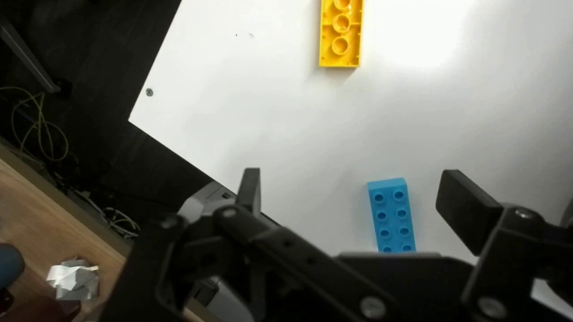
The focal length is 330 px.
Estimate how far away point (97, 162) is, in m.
1.310
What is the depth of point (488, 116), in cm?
26.3
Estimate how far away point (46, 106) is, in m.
1.290
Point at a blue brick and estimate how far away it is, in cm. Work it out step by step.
Pixel: (386, 190)
Endpoints: (373, 219), (411, 213)
Size in the image = √((411 − 373)² + (219 − 213)²) = 38 px
True size ≈ 3.1 cm
Distance from the camera = focal length × true size ÷ size in the image = 330 × 3.1 ÷ 38 = 26.9 cm
